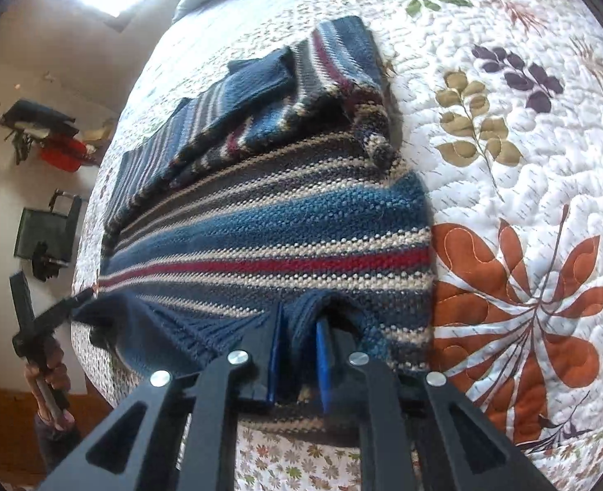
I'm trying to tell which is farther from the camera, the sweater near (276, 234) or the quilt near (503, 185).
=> the sweater
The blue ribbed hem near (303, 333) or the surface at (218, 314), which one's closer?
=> the blue ribbed hem near (303, 333)
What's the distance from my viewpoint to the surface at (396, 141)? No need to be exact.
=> around 16 cm
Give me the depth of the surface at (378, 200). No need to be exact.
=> around 14 cm
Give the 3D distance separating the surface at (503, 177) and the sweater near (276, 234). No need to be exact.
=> around 16 cm
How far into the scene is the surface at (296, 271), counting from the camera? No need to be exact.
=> around 16 cm
